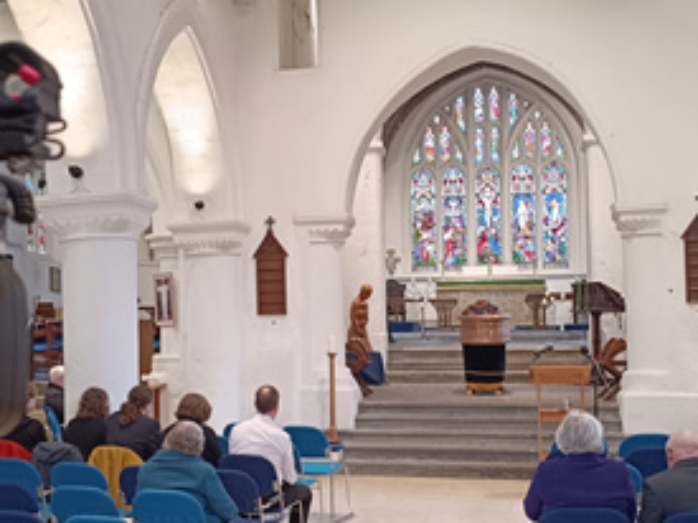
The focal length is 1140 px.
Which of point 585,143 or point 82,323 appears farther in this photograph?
point 585,143

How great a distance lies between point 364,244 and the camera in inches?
750

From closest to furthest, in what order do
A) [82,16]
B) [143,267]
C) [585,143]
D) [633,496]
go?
1. [633,496]
2. [82,16]
3. [585,143]
4. [143,267]

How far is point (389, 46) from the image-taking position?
13.3m

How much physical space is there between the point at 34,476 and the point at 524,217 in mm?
17131

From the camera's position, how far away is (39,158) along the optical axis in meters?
1.53

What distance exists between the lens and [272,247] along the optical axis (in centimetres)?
1326

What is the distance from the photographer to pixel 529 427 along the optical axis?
12889 millimetres

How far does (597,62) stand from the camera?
1310 cm

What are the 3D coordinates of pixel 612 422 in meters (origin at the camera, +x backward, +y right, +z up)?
(-13.39, 2.96, -1.83)

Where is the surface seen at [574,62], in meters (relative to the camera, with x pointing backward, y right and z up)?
(-13.13, 2.48, 2.21)

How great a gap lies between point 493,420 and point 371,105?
384cm

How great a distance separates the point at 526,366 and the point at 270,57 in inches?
252

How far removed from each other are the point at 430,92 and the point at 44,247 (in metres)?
9.16

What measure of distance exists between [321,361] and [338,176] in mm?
2172

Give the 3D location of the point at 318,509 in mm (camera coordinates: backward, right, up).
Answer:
(-9645, -262, -2085)

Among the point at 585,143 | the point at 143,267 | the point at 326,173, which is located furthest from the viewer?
the point at 143,267

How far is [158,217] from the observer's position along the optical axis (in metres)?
20.0

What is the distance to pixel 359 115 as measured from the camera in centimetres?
1334

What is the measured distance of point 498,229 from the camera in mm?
22842

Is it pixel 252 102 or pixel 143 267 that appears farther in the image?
pixel 143 267

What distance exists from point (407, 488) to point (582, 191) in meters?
12.6

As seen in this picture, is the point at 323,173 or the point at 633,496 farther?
the point at 323,173
